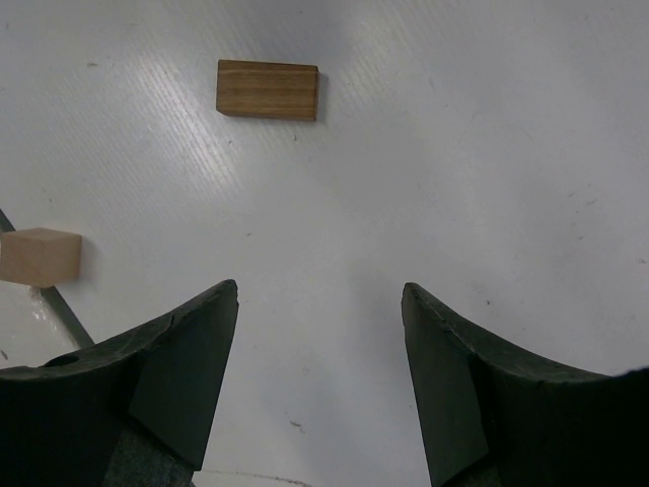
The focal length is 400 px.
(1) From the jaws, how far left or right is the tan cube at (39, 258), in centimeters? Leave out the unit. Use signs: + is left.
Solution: 17
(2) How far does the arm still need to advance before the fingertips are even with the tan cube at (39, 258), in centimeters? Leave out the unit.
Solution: 6
